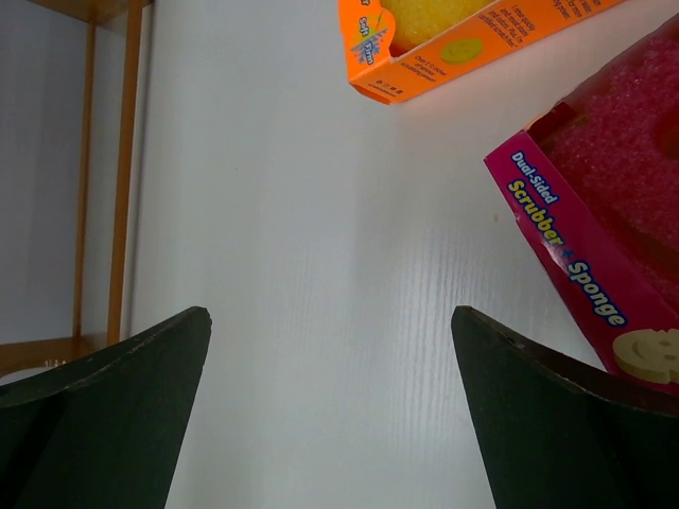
end effector lateral offset to the orange pack near x=507, y=25:
7.3 centimeters to the right.
range to the orange pack near x=507, y=25:
17.0 centimeters.
